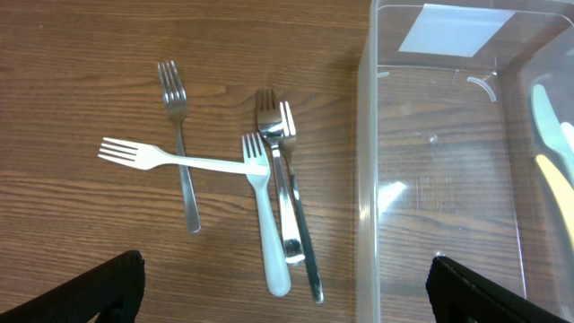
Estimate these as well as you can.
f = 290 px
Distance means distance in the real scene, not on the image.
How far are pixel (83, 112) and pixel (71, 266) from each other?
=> 16.4 centimeters
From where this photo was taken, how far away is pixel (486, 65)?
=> 32.5 centimeters
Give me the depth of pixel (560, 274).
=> 28.1 centimeters
